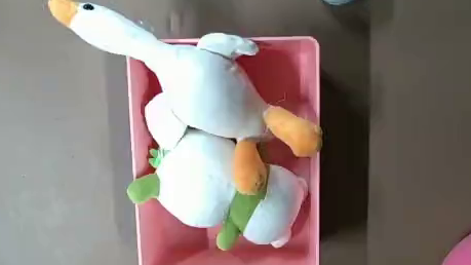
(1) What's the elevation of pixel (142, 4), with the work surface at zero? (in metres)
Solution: 0.000 metres.
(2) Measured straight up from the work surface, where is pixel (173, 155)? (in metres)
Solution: 0.092 metres.
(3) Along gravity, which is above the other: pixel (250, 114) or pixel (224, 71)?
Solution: Pixel (224, 71).
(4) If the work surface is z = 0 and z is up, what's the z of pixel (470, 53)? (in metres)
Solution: 0.000 metres.
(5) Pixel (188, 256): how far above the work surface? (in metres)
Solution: 0.036 metres.
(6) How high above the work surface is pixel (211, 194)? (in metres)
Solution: 0.112 metres.
